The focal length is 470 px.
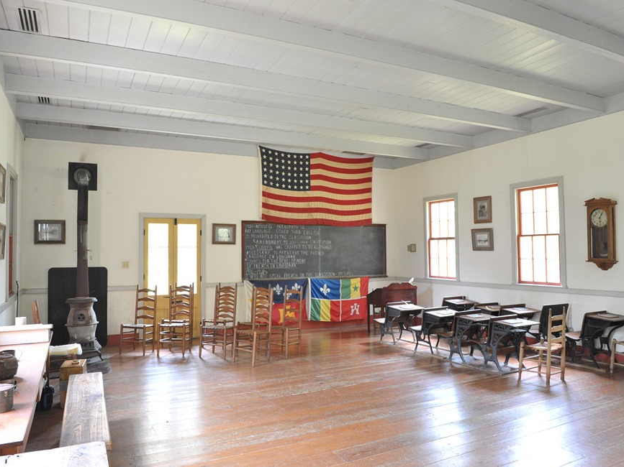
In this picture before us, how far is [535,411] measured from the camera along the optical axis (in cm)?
452

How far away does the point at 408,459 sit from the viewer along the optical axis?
350cm

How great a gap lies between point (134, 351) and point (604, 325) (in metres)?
6.57

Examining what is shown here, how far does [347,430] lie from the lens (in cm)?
406

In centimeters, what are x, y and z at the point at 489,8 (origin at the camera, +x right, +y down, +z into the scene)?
(138, -176, 370)

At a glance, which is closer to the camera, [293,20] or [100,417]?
[100,417]

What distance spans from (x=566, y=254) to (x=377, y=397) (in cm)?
389

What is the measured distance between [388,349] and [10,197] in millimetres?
5762

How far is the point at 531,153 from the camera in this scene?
749 centimetres

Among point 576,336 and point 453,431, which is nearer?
point 453,431

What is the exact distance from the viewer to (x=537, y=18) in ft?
13.2

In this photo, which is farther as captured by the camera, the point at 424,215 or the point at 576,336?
the point at 424,215

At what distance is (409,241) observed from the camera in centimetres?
990

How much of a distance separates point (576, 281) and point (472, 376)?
237 cm

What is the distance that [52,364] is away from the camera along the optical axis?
5.53 metres

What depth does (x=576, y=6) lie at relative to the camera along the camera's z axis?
13.4ft

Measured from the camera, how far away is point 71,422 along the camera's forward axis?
10.2ft

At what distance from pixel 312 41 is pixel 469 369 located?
14.4ft

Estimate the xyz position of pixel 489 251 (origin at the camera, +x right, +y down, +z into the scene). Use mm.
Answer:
(3040, 314, 8144)

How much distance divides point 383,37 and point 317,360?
14.0ft

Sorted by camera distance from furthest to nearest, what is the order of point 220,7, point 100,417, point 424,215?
point 424,215
point 220,7
point 100,417

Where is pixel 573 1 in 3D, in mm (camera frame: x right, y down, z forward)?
(2192, -1955, 4007)

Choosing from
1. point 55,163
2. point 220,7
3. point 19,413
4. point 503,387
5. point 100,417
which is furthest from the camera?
point 55,163
